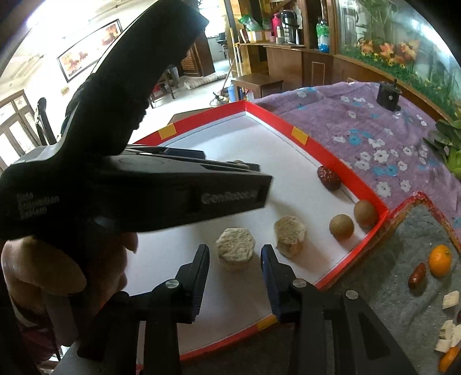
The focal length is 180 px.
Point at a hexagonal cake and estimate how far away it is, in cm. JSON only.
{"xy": [235, 249], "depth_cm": 11.5}
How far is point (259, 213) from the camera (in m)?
0.160
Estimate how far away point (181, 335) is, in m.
0.106
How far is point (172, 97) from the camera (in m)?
2.428
